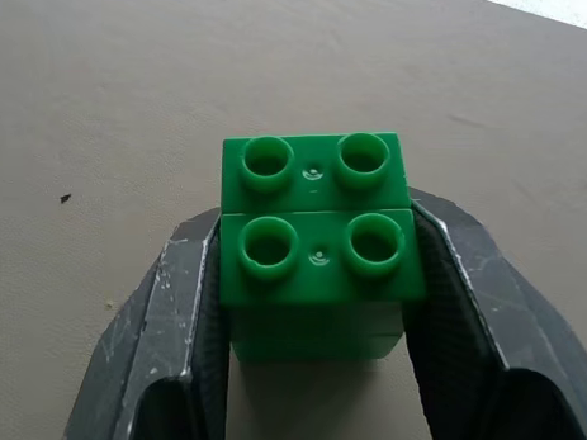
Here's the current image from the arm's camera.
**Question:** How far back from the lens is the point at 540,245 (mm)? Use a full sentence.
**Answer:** The camera is separated from the point at 540,245 by 118 millimeters.

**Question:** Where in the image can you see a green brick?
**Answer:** 316,246

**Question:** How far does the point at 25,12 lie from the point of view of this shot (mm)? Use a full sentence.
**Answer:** The z-distance from the camera to the point at 25,12 is 157 millimeters.

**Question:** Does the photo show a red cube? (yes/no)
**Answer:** No.

